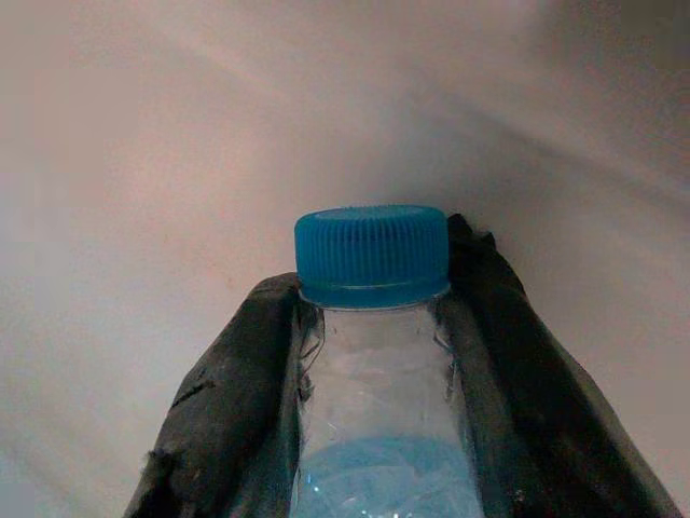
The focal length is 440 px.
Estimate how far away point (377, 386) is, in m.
0.083
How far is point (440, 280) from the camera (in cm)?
8.0
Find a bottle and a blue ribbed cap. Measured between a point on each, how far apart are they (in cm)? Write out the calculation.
Bottle: at (386, 450), depth: about 8.7 cm
Blue ribbed cap: at (362, 256), depth: about 7.5 cm
Gap across the image: about 3.9 cm
Depth gap = 8.7 - 7.5 = 1.2 cm
Distance = sqrt(gap across the image^2 + depth gap^2) = sqrt(3.9^2 + 1.2^2) = 4.1 cm
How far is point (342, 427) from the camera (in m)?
0.086
